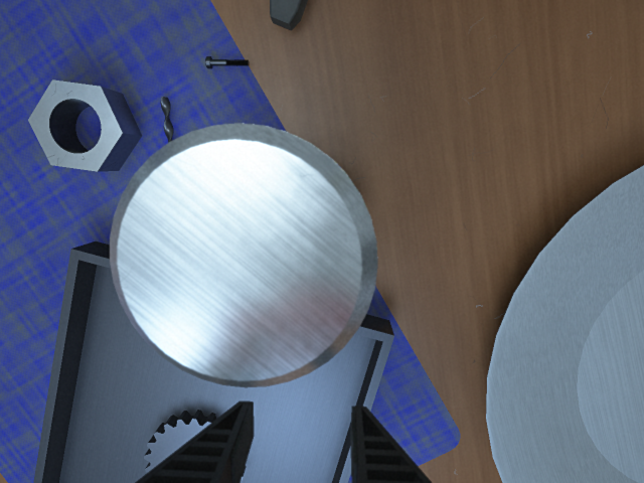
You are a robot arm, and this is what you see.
Q1. How do I reposition the tool tip sideways and up or down so it's aimed at the spot at pixel (x=503, y=267)? I need it in cm.
A1. right 9.6, up 2.0

Q2. Which side of the fingers is the tray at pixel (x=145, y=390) on, and how far over? I need it in cm.
A2. left 9.7

Q3. In the photo, does the nut appear to the left of the hand? Write 1 for yes and 0 for no.
A3. 1

Q4. How much more must the gripper move forward for its fingers to be level with the bolt? I need it in cm. Number only.
A4. 10.1

Q5. does the tool need to go right to center on the can
Write 1 for yes and 0 for no.
A5. 0

Q6. to reach the spot at pixel (x=323, y=18) the gripper should move how much each direction in its frame
I need it in cm.
A6. right 0.2, up 14.1, forward 10.7

Q7. What's the along-axis gap between the gripper tips and the tray? I need it in cm. Number only.
A7. 9.2

